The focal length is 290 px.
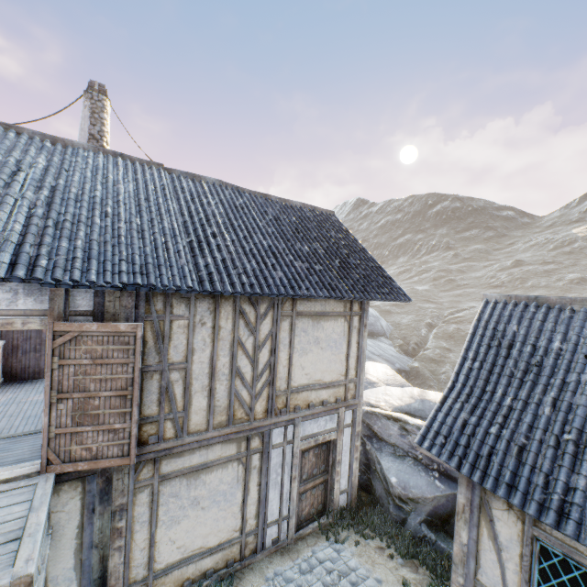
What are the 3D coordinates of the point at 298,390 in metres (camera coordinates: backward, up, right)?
(-6.80, -2.24, 0.12)

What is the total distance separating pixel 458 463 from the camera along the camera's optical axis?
4988 millimetres

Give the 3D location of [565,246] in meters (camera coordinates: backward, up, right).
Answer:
(-61.19, 9.85, 56.69)

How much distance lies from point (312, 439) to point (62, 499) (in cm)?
479

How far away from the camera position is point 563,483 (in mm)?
4098

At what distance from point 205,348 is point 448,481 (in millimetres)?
6828

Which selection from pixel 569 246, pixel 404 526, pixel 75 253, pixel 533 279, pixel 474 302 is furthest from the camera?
pixel 569 246

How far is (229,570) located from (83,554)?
2.92 metres

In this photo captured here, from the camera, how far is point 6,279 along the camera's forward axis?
11.7ft

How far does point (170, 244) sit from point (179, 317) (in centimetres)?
134

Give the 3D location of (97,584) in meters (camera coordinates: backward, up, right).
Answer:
(-4.73, -4.69, -3.15)

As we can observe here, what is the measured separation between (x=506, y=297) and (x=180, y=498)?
793 cm

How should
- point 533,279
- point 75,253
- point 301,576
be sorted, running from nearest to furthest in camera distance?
point 75,253, point 301,576, point 533,279

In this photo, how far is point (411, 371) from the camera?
2938 cm

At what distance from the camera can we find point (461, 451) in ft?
16.6

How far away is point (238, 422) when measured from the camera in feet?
19.8

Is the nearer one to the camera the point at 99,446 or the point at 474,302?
the point at 99,446

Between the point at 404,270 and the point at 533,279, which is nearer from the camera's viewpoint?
the point at 533,279

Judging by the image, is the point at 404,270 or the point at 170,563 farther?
the point at 404,270

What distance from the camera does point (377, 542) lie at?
23.1 feet

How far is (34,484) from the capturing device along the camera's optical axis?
159 inches

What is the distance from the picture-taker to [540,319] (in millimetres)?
5859

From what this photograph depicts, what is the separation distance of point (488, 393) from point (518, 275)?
2390 inches
